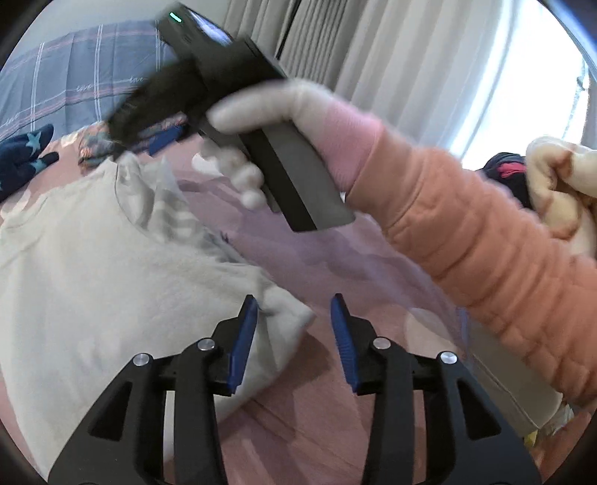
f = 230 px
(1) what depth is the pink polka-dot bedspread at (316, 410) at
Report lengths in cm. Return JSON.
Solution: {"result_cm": 11.1}
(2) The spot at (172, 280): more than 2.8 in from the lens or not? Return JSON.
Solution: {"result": true}
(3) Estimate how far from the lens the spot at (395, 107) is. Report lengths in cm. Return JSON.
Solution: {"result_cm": 82.2}
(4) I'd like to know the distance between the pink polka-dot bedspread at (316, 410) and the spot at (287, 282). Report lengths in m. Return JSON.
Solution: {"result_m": 0.100}
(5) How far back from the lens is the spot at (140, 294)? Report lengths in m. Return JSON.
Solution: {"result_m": 0.122}
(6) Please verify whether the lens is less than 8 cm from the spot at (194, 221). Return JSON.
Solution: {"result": false}
